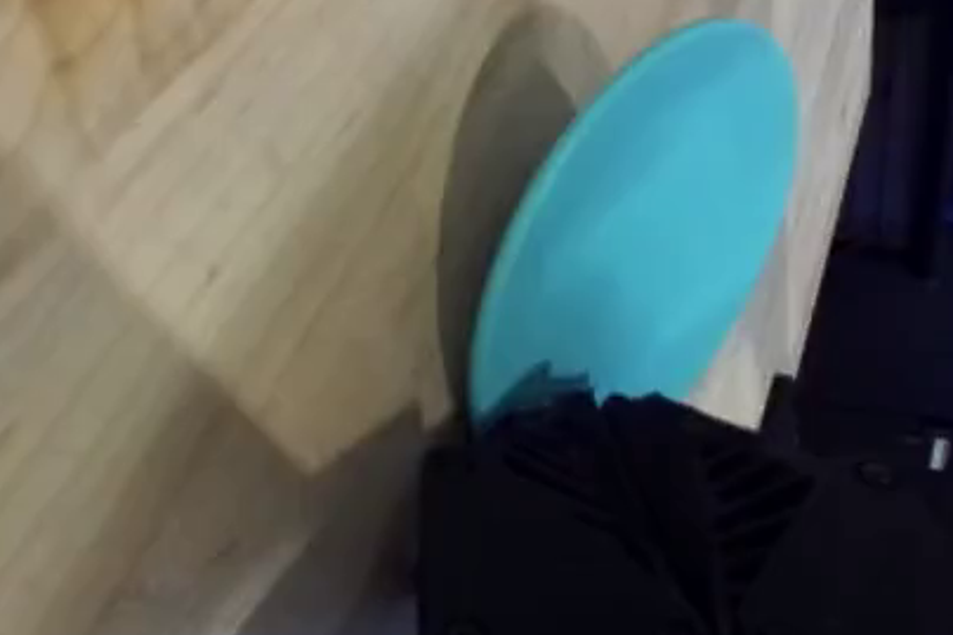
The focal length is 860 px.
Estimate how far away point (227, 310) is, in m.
0.118
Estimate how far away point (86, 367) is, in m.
0.100
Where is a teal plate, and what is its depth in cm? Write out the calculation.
Pixel: (654, 206)
Endpoints: (568, 383), (747, 24)
Span in pixels = √((747 - 568)² + (383 - 24)²) = 401 px
Real span ≈ 8.2 cm
Depth = focal length × real span / span in pixels = 860 × 8.2 / 401 = 17.6 cm
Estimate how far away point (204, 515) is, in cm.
12.0
